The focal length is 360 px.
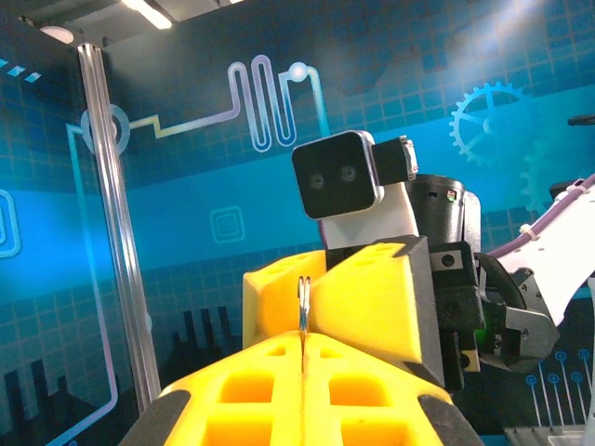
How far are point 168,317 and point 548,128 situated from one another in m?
0.85

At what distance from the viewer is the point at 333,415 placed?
5.8cm

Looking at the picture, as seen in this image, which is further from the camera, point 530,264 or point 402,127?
point 402,127

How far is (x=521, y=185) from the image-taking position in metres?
0.65

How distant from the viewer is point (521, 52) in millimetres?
645

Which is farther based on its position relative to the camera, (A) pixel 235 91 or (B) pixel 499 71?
(A) pixel 235 91

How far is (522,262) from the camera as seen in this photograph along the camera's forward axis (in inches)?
12.06

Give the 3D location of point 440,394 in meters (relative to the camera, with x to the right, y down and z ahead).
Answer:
(0.025, 0.030, 0.063)

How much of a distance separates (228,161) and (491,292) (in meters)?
0.61

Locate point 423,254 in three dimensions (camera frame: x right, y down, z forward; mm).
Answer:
(47, 12, 134)

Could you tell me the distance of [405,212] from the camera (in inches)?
7.24

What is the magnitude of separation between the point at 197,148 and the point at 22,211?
34.0 cm

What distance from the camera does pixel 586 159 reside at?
62.9 centimetres

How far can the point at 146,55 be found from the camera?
80.7 cm

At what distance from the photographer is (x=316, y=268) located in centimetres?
15.8

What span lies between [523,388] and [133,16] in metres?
3.07

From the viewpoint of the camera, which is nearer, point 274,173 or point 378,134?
point 378,134

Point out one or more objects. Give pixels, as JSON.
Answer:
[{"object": "ring", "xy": [303, 299]}]
